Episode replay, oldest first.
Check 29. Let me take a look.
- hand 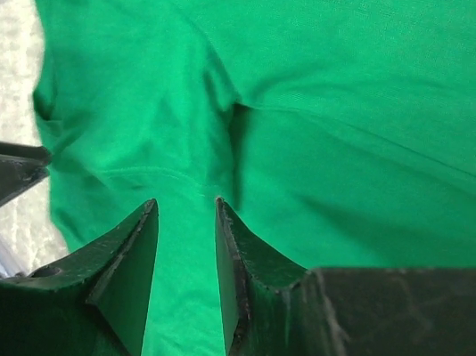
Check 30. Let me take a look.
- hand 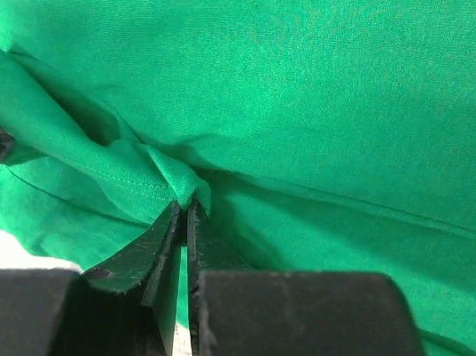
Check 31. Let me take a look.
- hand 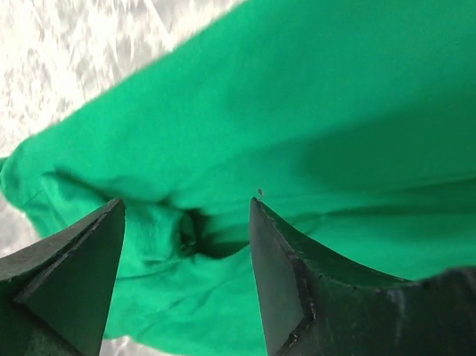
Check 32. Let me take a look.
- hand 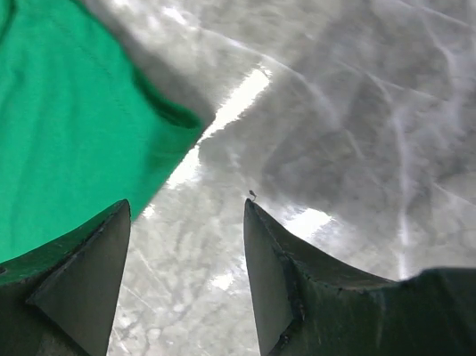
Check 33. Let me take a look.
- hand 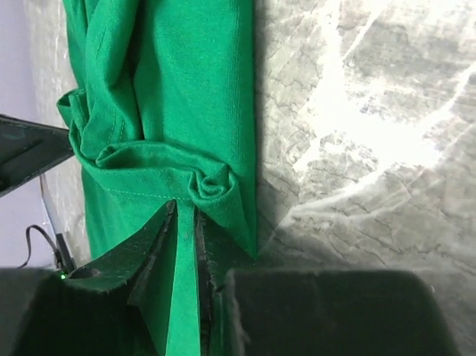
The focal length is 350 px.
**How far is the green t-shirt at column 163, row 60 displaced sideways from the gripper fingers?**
Estimate: 9 mm to the left.

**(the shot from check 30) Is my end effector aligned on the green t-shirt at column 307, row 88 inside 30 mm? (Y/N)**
N.

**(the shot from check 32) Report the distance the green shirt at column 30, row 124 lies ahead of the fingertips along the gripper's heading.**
70 mm.

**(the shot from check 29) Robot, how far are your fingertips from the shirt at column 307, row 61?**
About 76 mm.

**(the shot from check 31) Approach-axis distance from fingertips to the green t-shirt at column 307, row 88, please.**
Looks like 43 mm.

